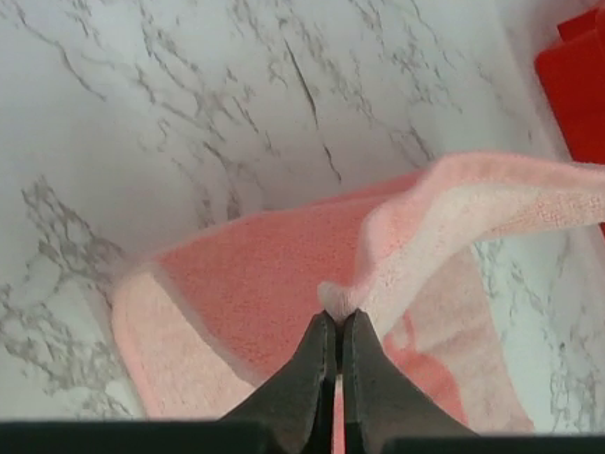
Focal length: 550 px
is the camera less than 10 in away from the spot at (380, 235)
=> yep
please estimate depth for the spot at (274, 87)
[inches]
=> 12.2 in
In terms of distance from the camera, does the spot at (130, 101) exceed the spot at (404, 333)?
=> nope
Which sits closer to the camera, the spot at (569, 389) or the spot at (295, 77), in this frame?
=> the spot at (295, 77)
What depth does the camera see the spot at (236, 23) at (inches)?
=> 11.9 in
